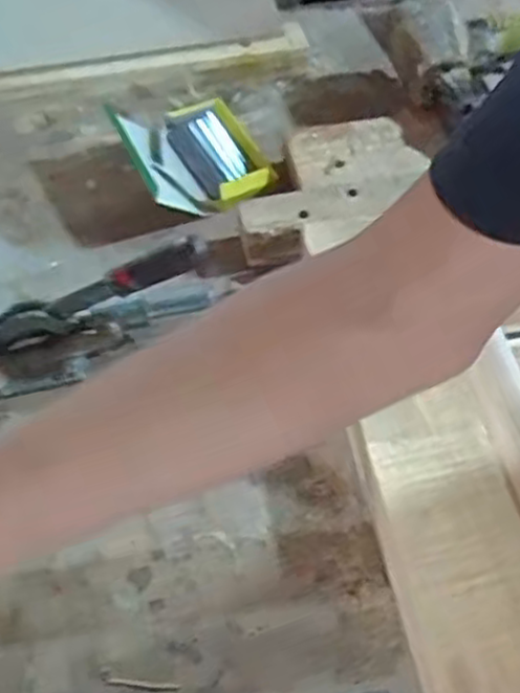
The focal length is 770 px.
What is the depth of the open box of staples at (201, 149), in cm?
67.6
